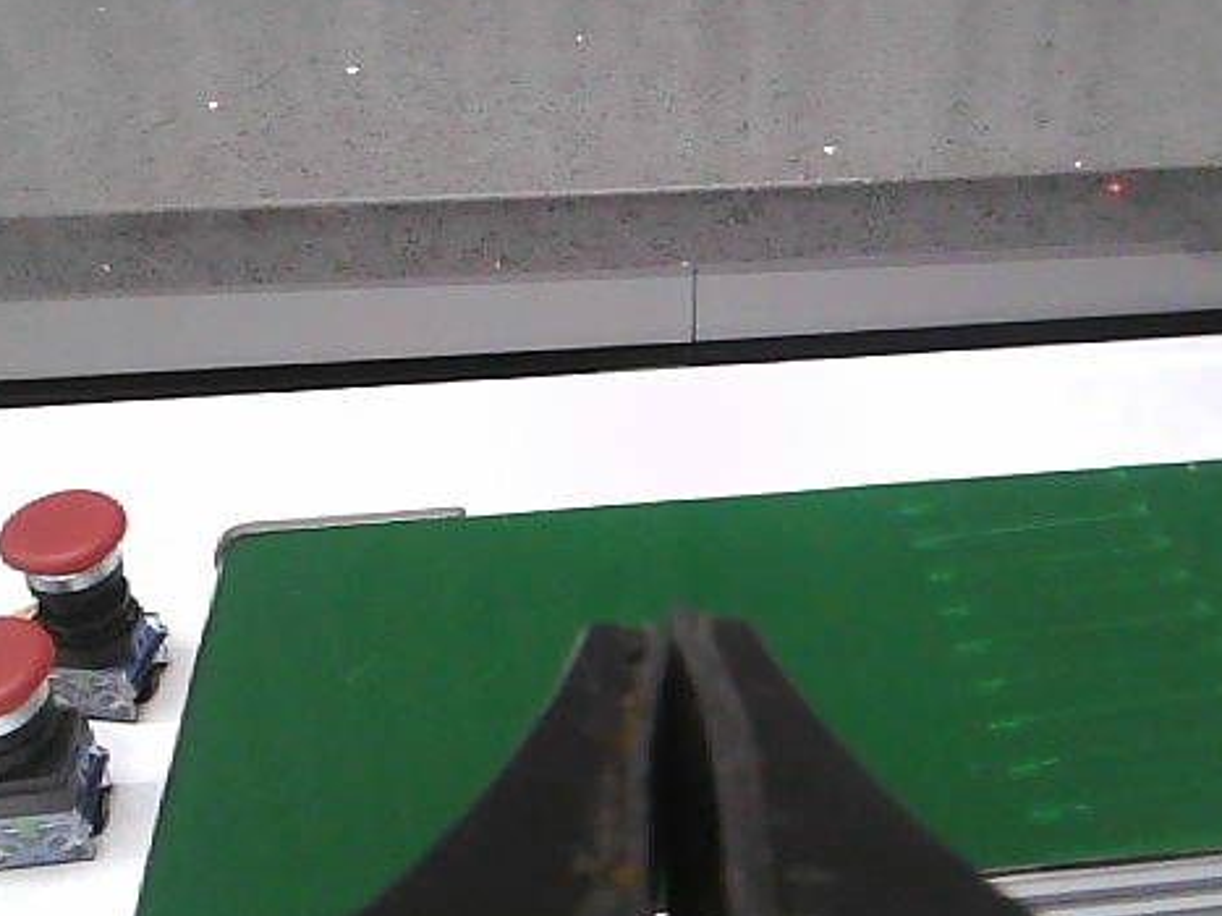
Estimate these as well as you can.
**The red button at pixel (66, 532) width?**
Something like 3.7 centimetres.

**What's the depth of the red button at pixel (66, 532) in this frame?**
Somewhere near 40.8 centimetres.

